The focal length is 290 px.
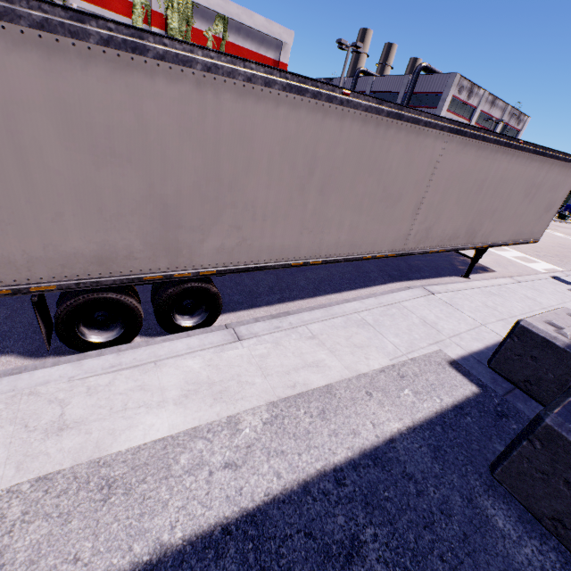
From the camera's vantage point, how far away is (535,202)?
28.9 feet

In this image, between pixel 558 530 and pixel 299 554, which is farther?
pixel 558 530

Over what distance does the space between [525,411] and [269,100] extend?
5.66 meters

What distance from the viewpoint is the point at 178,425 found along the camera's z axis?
2.96m

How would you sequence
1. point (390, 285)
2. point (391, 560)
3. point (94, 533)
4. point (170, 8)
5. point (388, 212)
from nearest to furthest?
point (94, 533) < point (391, 560) < point (388, 212) < point (390, 285) < point (170, 8)

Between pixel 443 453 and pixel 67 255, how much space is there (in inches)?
197

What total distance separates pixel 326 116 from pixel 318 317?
131 inches

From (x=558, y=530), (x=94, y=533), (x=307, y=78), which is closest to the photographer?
(x=94, y=533)

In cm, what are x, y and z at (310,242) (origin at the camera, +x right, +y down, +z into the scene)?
(47, -79, 523)

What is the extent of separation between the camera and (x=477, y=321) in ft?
20.3

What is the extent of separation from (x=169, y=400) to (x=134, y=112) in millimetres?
3171

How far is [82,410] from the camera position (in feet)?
9.41

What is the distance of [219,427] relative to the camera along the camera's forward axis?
2932 mm

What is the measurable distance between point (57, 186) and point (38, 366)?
2472 mm

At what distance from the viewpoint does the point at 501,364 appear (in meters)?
4.53

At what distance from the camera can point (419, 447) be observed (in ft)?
10.6

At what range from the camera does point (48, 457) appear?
246cm

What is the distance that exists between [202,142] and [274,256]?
2102 millimetres

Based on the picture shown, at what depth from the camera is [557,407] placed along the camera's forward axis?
2635 millimetres

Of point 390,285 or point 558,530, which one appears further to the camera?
point 390,285

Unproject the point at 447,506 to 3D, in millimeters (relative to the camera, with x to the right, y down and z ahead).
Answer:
(1551, 2115, 2734)

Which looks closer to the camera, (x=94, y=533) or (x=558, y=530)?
(x=94, y=533)

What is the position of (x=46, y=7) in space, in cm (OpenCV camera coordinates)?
(-207, -241, 248)
